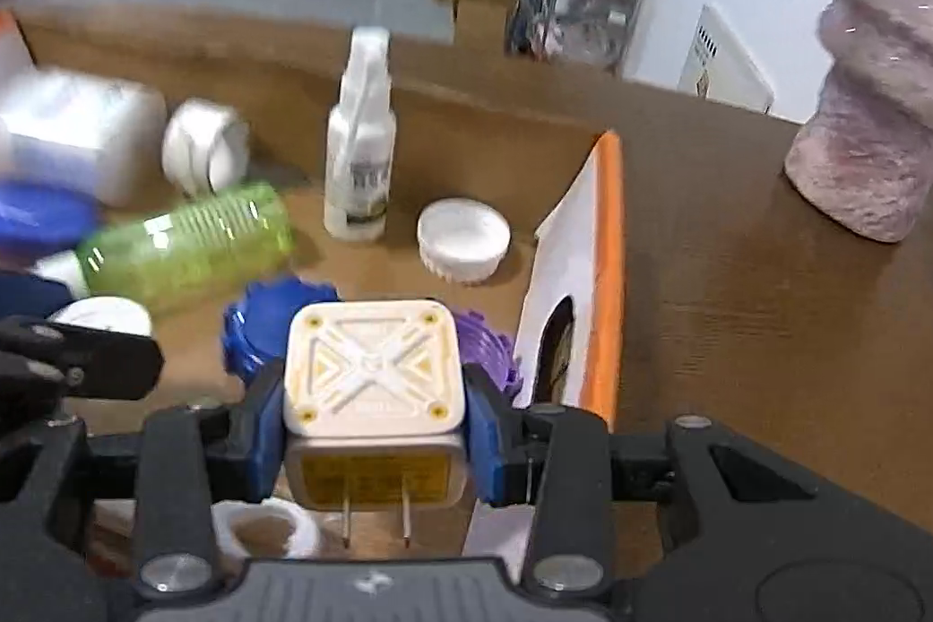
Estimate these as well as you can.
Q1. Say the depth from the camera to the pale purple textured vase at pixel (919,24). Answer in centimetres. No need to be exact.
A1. The camera is 26 centimetres from the pale purple textured vase at pixel (919,24).

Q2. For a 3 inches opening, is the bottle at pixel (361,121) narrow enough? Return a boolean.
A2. true

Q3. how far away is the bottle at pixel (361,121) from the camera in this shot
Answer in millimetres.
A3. About 263 millimetres.

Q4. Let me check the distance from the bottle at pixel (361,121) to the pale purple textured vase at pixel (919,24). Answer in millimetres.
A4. Approximately 310 millimetres.

